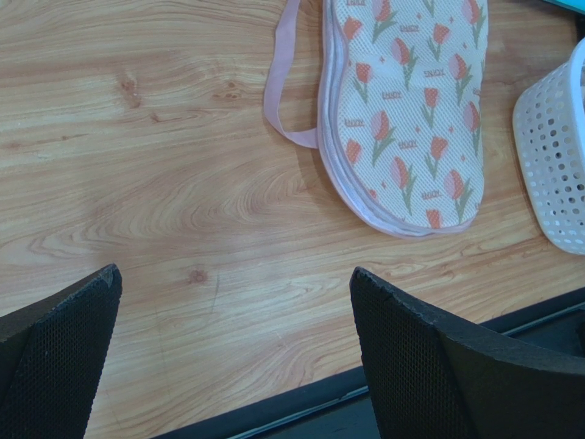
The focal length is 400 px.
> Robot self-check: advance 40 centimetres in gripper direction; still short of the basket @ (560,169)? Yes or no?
no
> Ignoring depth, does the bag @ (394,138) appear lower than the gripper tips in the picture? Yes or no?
no
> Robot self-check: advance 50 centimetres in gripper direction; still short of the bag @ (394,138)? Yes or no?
no
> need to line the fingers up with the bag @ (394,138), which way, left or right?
right
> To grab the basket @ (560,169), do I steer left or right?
right
